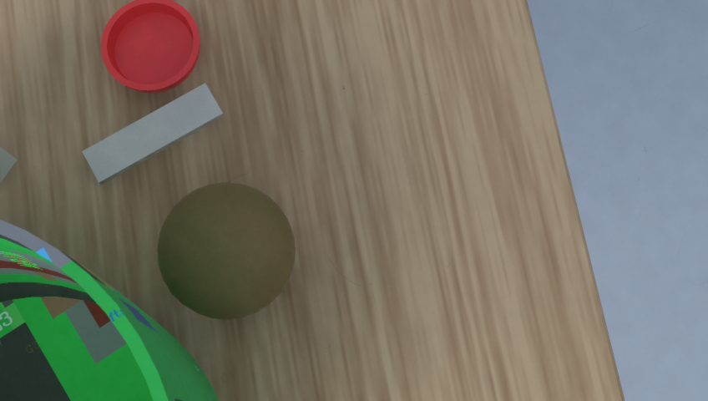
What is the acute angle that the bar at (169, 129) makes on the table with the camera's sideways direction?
30 degrees

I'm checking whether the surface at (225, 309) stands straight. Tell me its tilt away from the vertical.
22 degrees

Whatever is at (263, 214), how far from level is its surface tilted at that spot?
49 degrees

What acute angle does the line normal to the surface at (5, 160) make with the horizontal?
0 degrees

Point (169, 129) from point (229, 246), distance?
10.6cm

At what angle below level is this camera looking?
77 degrees

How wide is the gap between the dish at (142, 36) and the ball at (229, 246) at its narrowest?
7.0cm

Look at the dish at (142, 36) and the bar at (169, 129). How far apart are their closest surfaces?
0.7cm

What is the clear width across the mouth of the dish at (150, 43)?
4.7cm

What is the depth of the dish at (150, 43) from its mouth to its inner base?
0.9cm

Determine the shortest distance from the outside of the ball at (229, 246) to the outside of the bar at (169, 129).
4.6cm

